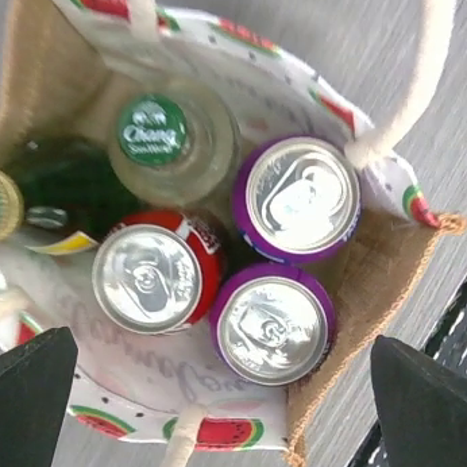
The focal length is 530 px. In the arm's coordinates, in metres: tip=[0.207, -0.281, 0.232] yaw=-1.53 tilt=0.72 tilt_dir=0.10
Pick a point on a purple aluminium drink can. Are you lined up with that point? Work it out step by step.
Purple aluminium drink can: pixel (273, 319)
Where the gripper would land, going straight down: (234, 281)
Error right in the image ≈ 0.019 m
Error up in the image ≈ -0.018 m
Image right, in the arm's axes = (cos(yaw), sin(yaw)) = (cos(-1.53), sin(-1.53)) = (0.041, -0.999)
Image up, in the arm's axes = (-sin(yaw), cos(yaw)) = (0.999, 0.041)
Move = error right · image right + error up · image up = 0.019 · (0.041, -0.999) + (-0.018) · (0.999, 0.041) = (-0.017, -0.020) m
New position = tip + move = (0.207, -0.281) + (-0.017, -0.020) = (0.190, -0.301) m
Distance to move = √((-0.017)² + (-0.020)²) = 0.026 m
Lined up (within 0.02 m)? 0.026 ≥ 0.02, so no
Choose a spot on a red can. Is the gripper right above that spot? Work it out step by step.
Red can: pixel (162, 259)
Where the gripper would land, going straight down: (234, 281)
Error right in the image ≈ -0.036 m
Error up in the image ≈ 0.009 m
Image right, in the arm's axes = (cos(yaw), sin(yaw)) = (cos(-1.53), sin(-1.53)) = (0.041, -0.999)
Image up, in the arm's axes = (-sin(yaw), cos(yaw)) = (0.999, 0.041)
Move = error right · image right + error up · image up = -0.036 · (0.041, -0.999) + 0.009 · (0.999, 0.041) = (0.008, 0.036) m
New position = tip + move = (0.207, -0.281) + (0.008, 0.036) = (0.215, -0.245) m
Distance to move = √(0.008² + 0.036²) = 0.037 m
Lined up (within 0.02 m)? 0.037 ≥ 0.02, so no
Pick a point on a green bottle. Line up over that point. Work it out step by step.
Green bottle: pixel (54, 199)
Where the gripper would land, going straight down: (234, 281)
Error right in the image ≈ -0.078 m
Error up in the image ≈ 0.038 m
Image right, in the arm's axes = (cos(yaw), sin(yaw)) = (cos(-1.53), sin(-1.53)) = (0.041, -0.999)
Image up, in the arm's axes = (-sin(yaw), cos(yaw)) = (0.999, 0.041)
Move = error right · image right + error up · image up = -0.078 · (0.041, -0.999) + 0.038 · (0.999, 0.041) = (0.035, 0.079) m
New position = tip + move = (0.207, -0.281) + (0.035, 0.079) = (0.242, -0.202) m
Distance to move = √(0.035² + 0.079²) = 0.086 m
Lined up before moving (within 0.02 m)? 0.086 ≥ 0.02, so no
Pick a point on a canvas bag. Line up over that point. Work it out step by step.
Canvas bag: pixel (81, 46)
Where the gripper would land, going straight down: (234, 281)
Error right in the image ≈ -0.084 m
Error up in the image ≈ 0.117 m
Image right, in the arm's axes = (cos(yaw), sin(yaw)) = (cos(-1.53), sin(-1.53)) = (0.041, -0.999)
Image up, in the arm's axes = (-sin(yaw), cos(yaw)) = (0.999, 0.041)
Move = error right · image right + error up · image up = -0.084 · (0.041, -0.999) + 0.117 · (0.999, 0.041) = (0.113, 0.089) m
New position = tip + move = (0.207, -0.281) + (0.113, 0.089) = (0.320, -0.192) m
Distance to move = √(0.113² + 0.089²) = 0.144 m
Lined up before moving (within 0.02 m)? 0.144 ≥ 0.02, so no
